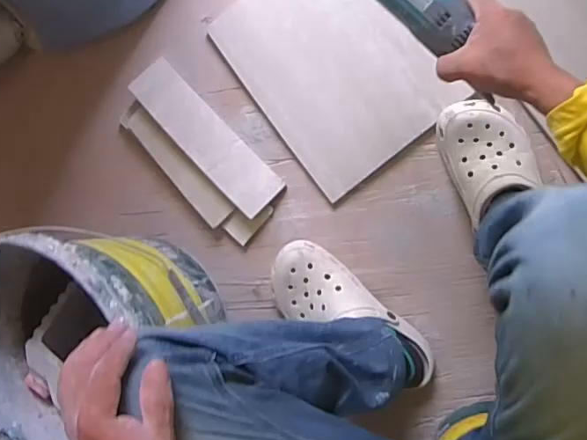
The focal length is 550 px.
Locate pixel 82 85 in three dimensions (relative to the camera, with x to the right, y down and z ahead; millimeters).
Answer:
(-367, -209, 865)

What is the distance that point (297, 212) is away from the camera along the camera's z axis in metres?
0.797

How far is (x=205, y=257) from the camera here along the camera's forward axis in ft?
2.736

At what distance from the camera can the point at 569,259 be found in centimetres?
27.2

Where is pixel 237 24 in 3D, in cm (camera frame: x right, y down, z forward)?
(-9.1, -29.2, 78.9)

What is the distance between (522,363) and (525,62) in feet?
0.890

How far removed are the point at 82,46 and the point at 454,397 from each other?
2.733 ft

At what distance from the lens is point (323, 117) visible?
2.521 feet

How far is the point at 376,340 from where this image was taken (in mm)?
634

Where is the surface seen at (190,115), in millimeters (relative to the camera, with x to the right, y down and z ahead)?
(-158, -151, 806)

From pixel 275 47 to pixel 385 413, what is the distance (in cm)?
57.4

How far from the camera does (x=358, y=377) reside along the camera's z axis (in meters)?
0.603

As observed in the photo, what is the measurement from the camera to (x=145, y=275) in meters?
0.652

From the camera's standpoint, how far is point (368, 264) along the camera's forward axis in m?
0.777

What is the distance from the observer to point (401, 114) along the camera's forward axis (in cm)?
74.2
